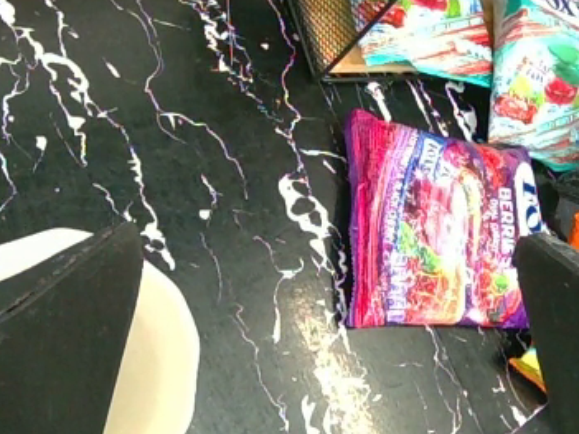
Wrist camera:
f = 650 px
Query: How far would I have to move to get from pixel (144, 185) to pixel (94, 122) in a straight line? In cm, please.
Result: 4.2 centimetres
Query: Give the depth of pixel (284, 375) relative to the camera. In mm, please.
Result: 349 millimetres
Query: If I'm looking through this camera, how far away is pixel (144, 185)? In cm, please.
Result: 34.7 centimetres
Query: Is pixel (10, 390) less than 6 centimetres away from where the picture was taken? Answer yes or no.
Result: No
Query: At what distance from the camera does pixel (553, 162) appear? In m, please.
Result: 0.491 metres
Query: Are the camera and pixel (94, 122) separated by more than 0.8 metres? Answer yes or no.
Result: No
